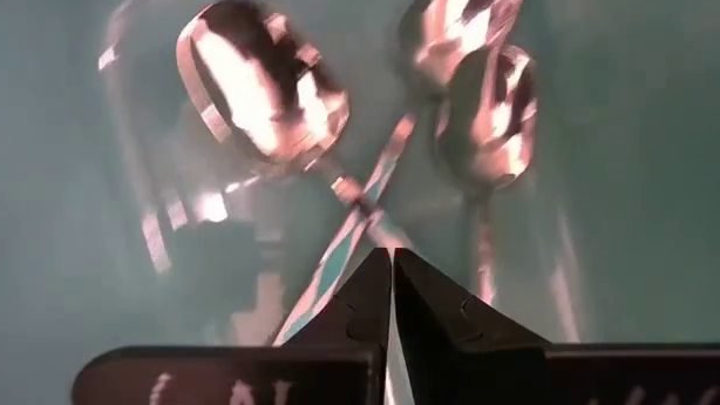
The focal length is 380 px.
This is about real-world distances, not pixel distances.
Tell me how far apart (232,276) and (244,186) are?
0.03m

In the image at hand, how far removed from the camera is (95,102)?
0.14 meters

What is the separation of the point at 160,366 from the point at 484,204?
130mm

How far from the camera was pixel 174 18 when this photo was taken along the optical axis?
5.31 inches

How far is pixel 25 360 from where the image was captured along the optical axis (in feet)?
0.45

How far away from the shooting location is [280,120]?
0.426 ft

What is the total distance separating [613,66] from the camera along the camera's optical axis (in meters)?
0.15

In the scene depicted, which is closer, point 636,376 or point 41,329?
point 636,376

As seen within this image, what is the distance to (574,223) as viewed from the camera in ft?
0.50

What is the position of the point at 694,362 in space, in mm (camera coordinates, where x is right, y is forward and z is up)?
(32, 35, -15)

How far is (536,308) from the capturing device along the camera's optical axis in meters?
0.15

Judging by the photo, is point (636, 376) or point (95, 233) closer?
point (636, 376)

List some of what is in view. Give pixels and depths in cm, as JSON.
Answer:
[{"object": "spoons", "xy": [265, 94], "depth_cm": 12.8}]

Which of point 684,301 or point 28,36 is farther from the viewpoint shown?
point 684,301

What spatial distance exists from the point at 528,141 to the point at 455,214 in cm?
3.8

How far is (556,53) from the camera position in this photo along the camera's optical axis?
5.87 inches

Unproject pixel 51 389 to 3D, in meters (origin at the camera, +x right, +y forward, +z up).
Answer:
(-0.112, 0.137, -0.067)

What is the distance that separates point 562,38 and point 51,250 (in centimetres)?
20.8
